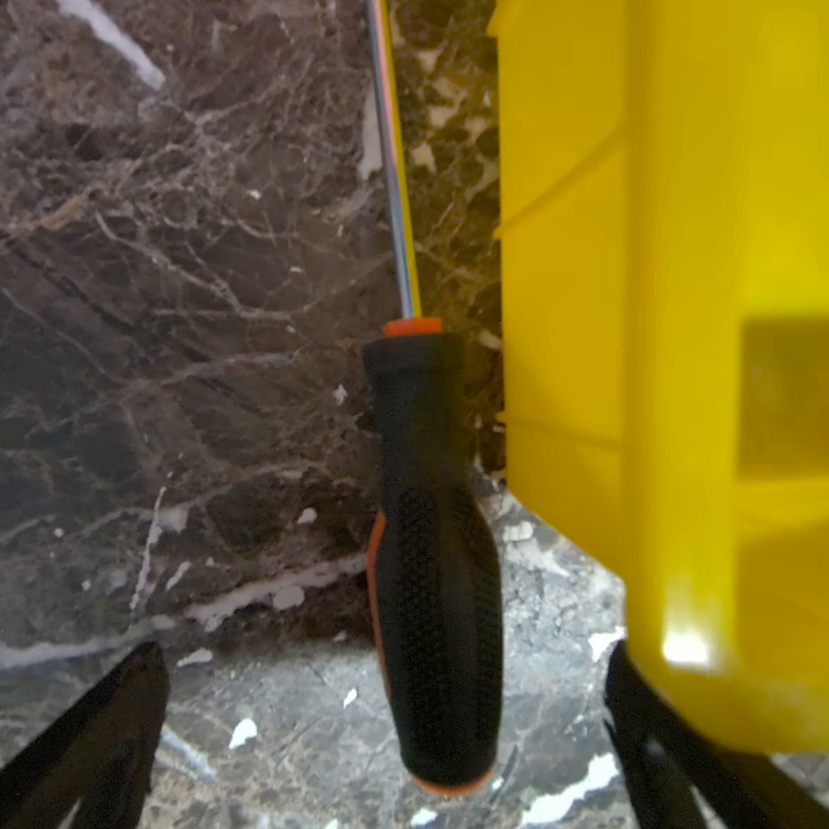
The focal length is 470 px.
In which lateral direction, left or right, does the screwdriver sit relative to the gripper?
Answer: right
Distance of the screwdriver from the lens? [centimeters] Leave out the unit.
Answer: 9
